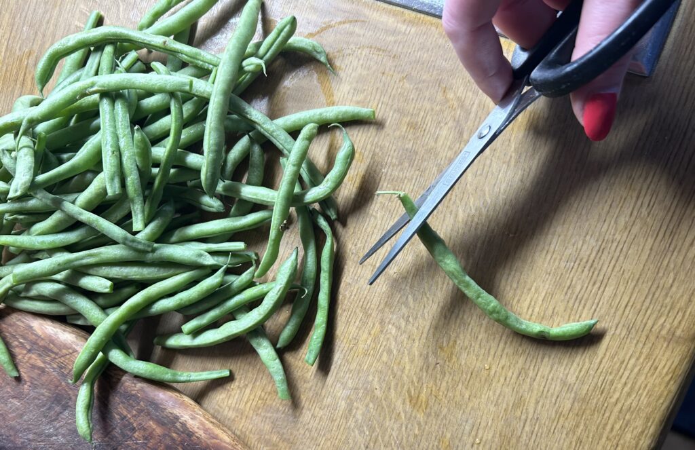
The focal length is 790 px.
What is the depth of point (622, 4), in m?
0.26
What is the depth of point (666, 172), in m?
0.32
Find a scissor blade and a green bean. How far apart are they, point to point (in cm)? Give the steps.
Scissor blade: pixel (459, 167), depth ≈ 32.2 cm
Green bean: pixel (484, 296), depth ≈ 33.2 cm
Difference across the image ≈ 5.4 cm
Depth difference = 33.2 - 32.2 = 1.0 cm
Distance = √(difference across the image² + depth difference²) = √(5.4² + 1.0²) = 5.5 cm
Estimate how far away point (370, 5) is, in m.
0.37
